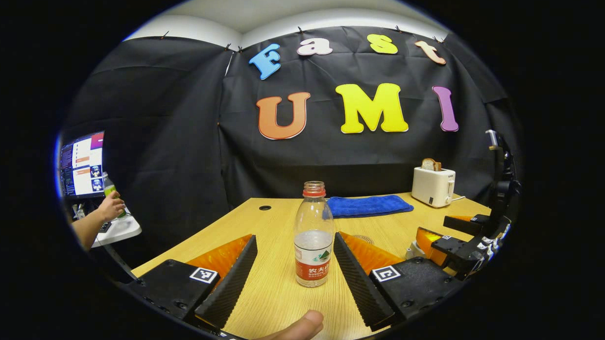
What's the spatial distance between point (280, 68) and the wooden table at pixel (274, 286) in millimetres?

1058 millimetres

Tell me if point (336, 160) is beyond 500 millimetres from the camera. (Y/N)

Y

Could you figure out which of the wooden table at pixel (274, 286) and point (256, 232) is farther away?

Point (256, 232)

